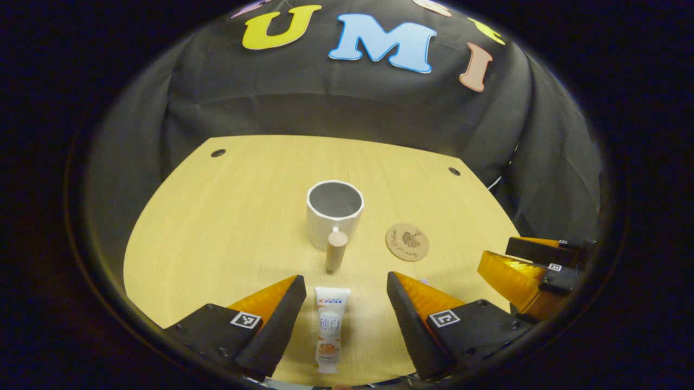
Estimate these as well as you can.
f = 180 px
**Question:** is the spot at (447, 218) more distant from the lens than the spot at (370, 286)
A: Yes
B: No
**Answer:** A

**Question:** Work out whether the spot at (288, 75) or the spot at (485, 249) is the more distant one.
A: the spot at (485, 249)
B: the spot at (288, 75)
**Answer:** B

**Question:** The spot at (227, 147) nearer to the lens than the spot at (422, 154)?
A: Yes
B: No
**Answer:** A

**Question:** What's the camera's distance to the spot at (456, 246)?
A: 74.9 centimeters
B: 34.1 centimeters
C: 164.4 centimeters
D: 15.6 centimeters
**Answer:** B

